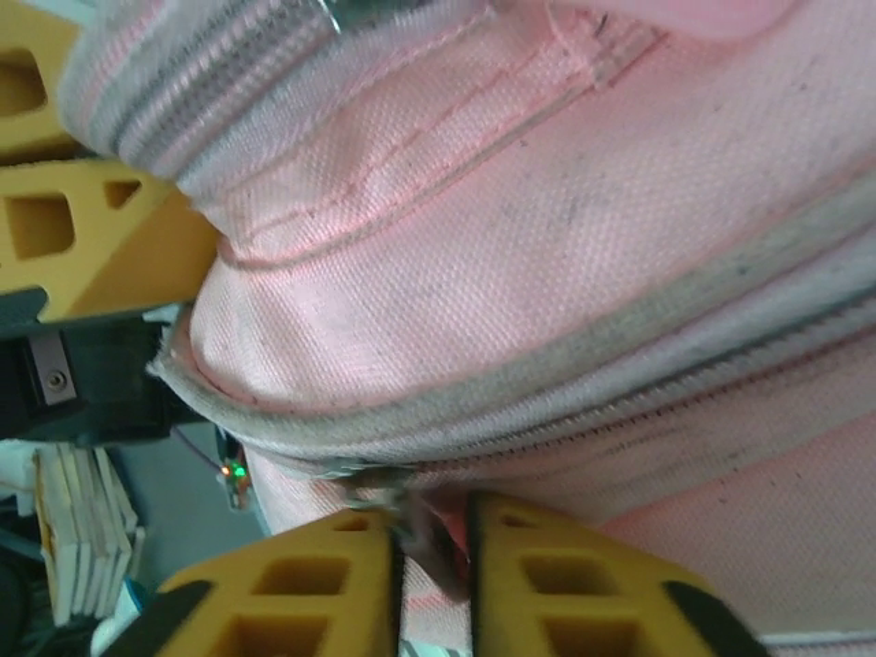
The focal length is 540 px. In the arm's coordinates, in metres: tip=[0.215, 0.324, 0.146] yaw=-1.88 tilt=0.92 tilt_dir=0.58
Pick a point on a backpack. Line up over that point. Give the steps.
Backpack: pixel (545, 259)
Where the gripper would land: (446, 530)
Offset right in the picture ≈ 0.023 m
Offset up in the picture ≈ 0.044 m
Picture right, in the arm's axes = (cos(yaw), sin(yaw)) = (cos(-1.88), sin(-1.88)) = (-0.304, -0.953)
Picture up, in the arm's axes = (-sin(yaw), cos(yaw)) = (0.953, -0.304)
Move = offset right × picture right + offset up × picture up = 0.023 × (-0.304, -0.953) + 0.044 × (0.953, -0.304) = (0.035, -0.035) m
Goal = tip + move = (0.215, 0.324) + (0.035, -0.035) = (0.250, 0.289) m
Distance to move = √(0.035² + (-0.035)²) = 0.049 m
Lined up already (within 0.02 m)? 0.049 ≥ 0.02, so no
